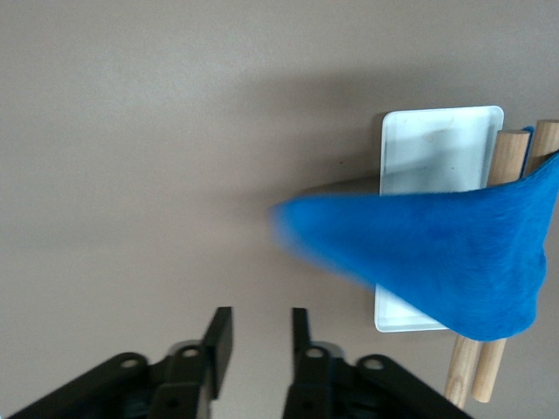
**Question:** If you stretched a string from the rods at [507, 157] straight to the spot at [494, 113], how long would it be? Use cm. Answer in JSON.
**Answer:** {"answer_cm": 14.7}

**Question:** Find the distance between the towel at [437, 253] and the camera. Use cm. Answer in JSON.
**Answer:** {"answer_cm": 22.9}

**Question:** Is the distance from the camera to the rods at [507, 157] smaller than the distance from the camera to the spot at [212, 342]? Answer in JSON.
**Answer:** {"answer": false}

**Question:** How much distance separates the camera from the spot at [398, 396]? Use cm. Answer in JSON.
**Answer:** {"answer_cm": 9.4}

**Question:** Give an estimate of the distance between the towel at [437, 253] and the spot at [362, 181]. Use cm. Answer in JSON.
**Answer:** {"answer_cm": 12.3}

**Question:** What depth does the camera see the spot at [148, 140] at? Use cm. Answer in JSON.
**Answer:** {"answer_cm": 32.3}

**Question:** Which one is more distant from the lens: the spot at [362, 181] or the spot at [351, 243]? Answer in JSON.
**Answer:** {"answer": "spot at [362, 181]"}

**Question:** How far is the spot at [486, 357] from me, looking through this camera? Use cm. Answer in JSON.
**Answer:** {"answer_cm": 28.5}

